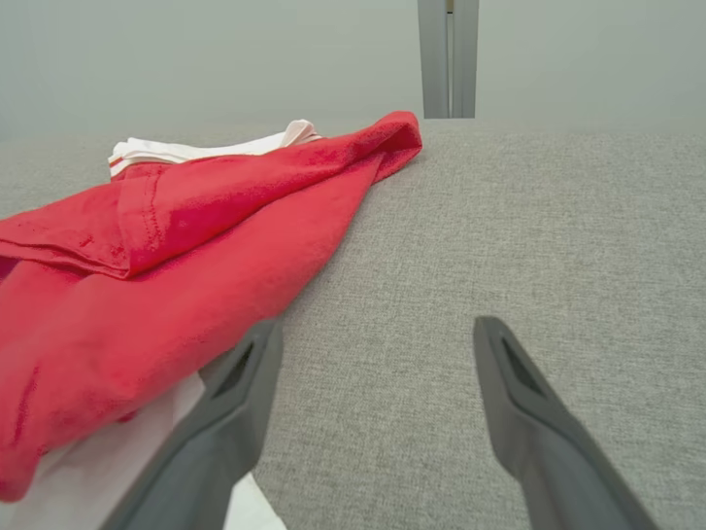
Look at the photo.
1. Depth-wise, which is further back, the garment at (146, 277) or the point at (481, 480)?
The garment at (146, 277) is more distant.
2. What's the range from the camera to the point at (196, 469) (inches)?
Somewhere near 2.8 in.
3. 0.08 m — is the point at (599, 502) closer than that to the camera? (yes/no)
yes
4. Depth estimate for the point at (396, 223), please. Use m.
It's 0.278 m away.
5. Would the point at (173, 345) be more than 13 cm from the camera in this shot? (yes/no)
yes
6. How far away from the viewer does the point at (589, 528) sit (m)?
The camera is 0.061 m from the point at (589, 528).
